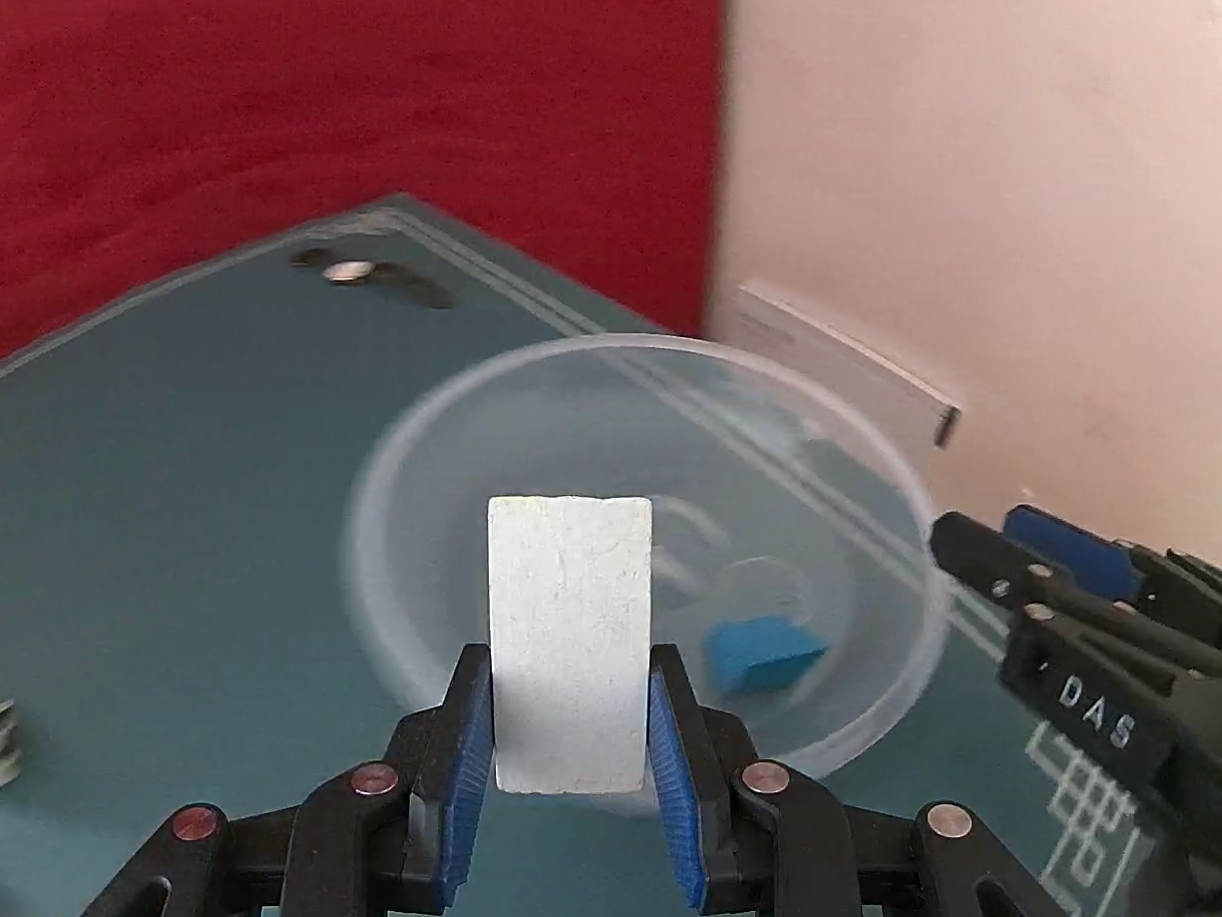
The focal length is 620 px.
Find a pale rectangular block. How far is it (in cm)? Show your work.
Position in the image: (570, 564)
Opposite edges: (490, 645), (649, 645)
Span in pixels = 649 − 490 = 159 px
Real span ≈ 2.9 cm
Depth = focal length × real span / span in pixels = 620 × 2.9 / 159 = 11.3 cm
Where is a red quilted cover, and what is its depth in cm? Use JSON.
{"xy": [486, 32], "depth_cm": 50.7}
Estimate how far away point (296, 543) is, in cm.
24.5
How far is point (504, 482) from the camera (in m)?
0.27
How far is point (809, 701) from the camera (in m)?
0.19
